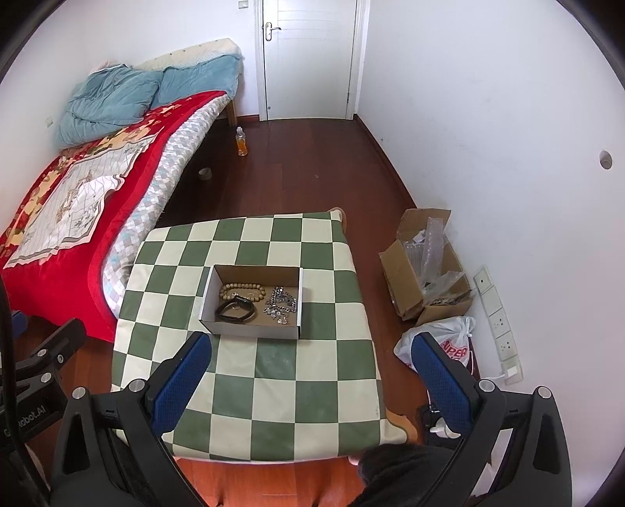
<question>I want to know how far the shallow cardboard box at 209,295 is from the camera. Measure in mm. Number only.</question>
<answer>435</answer>
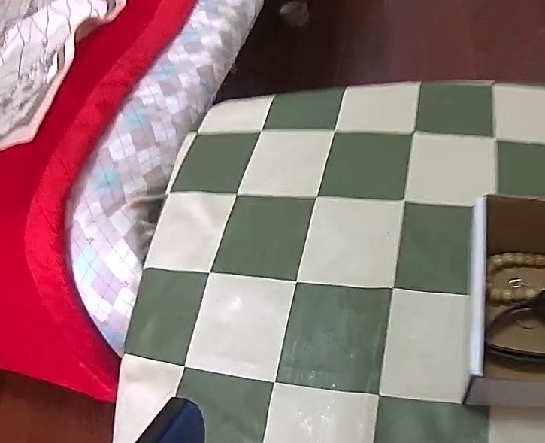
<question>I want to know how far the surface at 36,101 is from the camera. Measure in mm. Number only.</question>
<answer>542</answer>
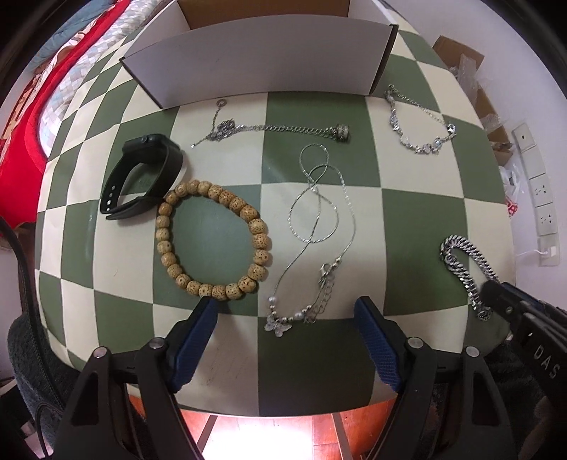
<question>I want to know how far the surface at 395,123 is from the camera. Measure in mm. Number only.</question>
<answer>133</answer>
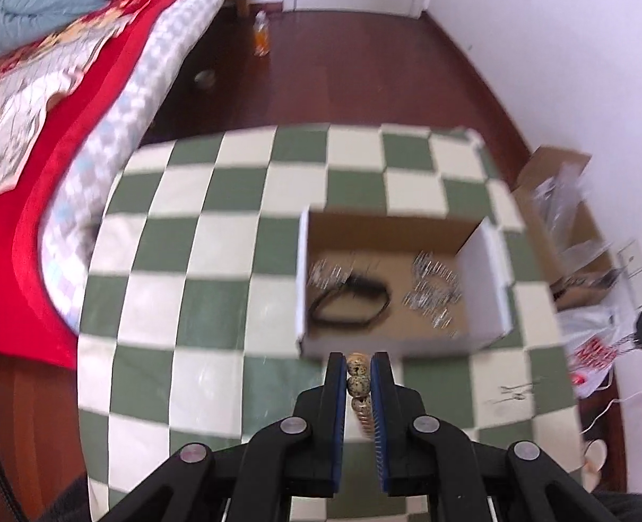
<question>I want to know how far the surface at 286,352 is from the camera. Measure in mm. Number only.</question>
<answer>307</answer>
